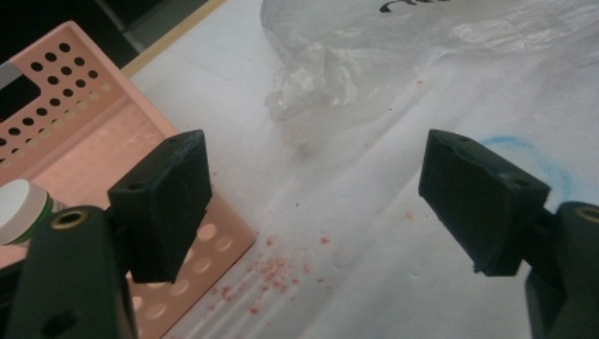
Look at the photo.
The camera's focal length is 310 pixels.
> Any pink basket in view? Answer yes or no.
yes
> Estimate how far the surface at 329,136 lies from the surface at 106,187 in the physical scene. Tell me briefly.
I get 19.4 cm.
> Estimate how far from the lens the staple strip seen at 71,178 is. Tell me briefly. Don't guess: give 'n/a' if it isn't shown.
n/a
